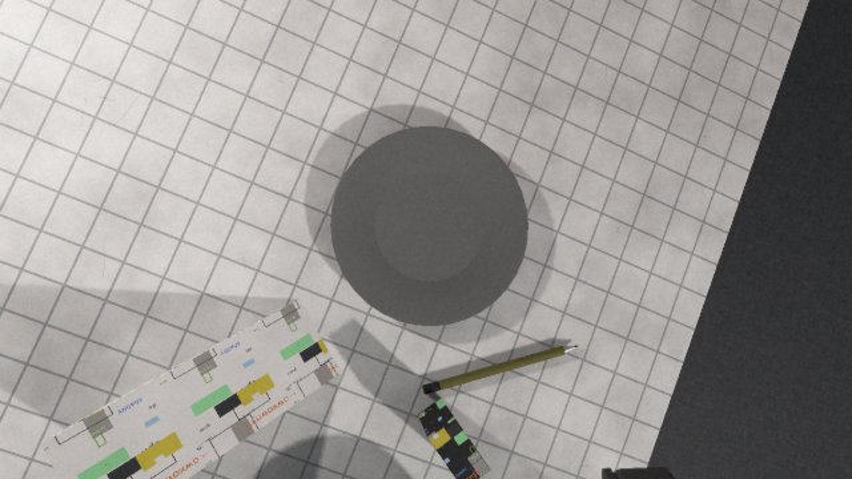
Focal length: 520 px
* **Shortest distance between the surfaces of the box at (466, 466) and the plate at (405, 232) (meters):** 0.061 m
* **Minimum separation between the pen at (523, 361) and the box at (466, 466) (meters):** 0.007 m
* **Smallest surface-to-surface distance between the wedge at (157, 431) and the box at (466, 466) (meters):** 0.071 m
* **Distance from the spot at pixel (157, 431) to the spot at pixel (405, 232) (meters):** 0.223 m
